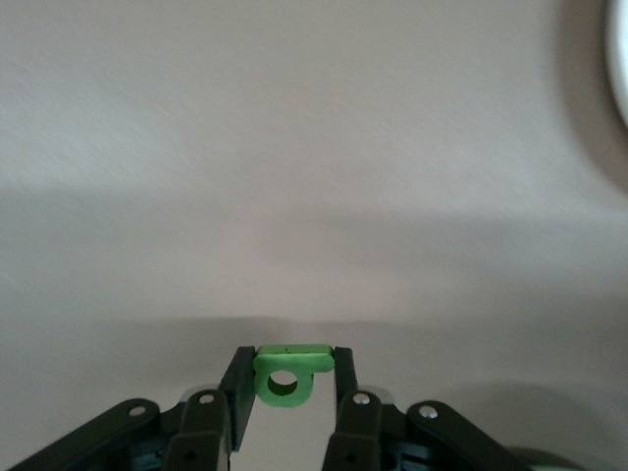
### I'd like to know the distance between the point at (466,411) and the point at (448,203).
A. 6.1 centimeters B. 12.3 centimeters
B.

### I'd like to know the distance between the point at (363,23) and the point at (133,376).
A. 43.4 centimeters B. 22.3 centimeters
B.

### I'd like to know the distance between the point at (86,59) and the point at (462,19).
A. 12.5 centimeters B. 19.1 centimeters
B.

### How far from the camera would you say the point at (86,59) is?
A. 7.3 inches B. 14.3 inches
A.

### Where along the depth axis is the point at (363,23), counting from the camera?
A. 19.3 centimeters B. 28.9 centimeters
A.

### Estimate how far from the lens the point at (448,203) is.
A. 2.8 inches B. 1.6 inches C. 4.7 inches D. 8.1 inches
D.

